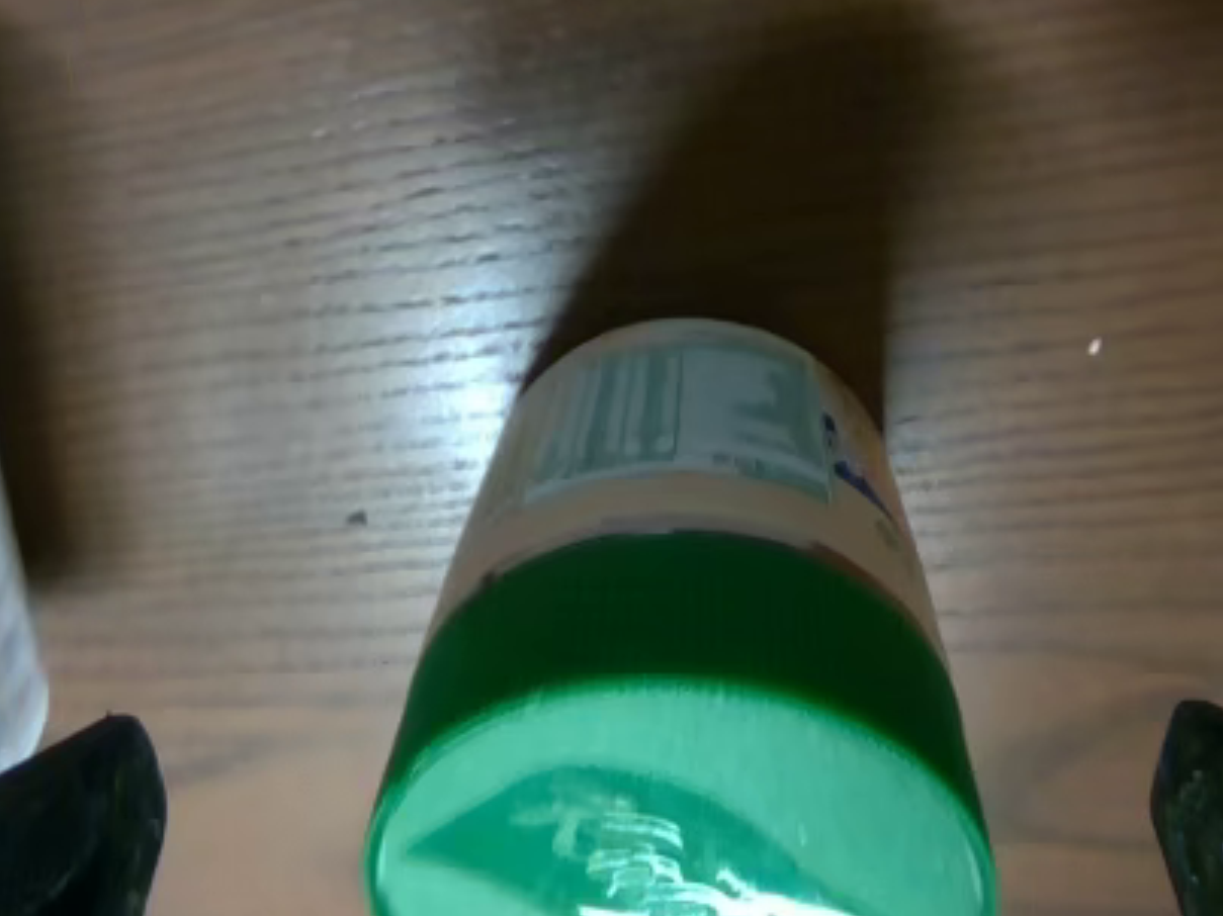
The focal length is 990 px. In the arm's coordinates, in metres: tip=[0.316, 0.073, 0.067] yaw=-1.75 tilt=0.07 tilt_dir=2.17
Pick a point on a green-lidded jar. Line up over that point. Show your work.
Green-lidded jar: pixel (681, 811)
Spot straight below the gripper: (638, 799)
Offset right in the image ~ 0.004 m
Offset up in the image ~ -0.001 m
Image right, in the arm's axes = (cos(yaw), sin(yaw)) = (cos(-1.75), sin(-1.75)) = (-0.178, -0.984)
Image up, in the arm's axes = (-sin(yaw), cos(yaw)) = (0.984, -0.178)
Move = offset right * image right + offset up * image up = 0.004 * (-0.178, -0.984) + (-0.001) * (0.984, -0.178) = (-0.002, -0.004) m
New position = tip + move = (0.316, 0.073) + (-0.002, -0.004) = (0.314, 0.069) m
Distance to move = sqrt((-0.002)**2 + (-0.004)**2) = 0.004 m
Lined up to begin with (within 0.02 m)? 0.004 < 0.02, so yes
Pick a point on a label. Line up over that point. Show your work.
Label: pixel (687, 429)
Spot straight below the gripper: (638, 799)
Offset right in the image ~ 0.004 m
Offset up in the image ~ 0.019 m
Image right, in the arm's axes = (cos(yaw), sin(yaw)) = (cos(-1.75), sin(-1.75)) = (-0.178, -0.984)
Image up, in the arm's axes = (-sin(yaw), cos(yaw)) = (0.984, -0.178)
Move = offset right * image right + offset up * image up = 0.004 * (-0.178, -0.984) + 0.019 * (0.984, -0.178) = (0.018, -0.007) m
New position = tip + move = (0.316, 0.073) + (0.018, -0.007) = (0.334, 0.066) m
Distance to move = sqrt(0.018**2 + (-0.007)**2) = 0.019 m
Lined up to begin with (within 0.02 m)? 0.019 < 0.02, so yes
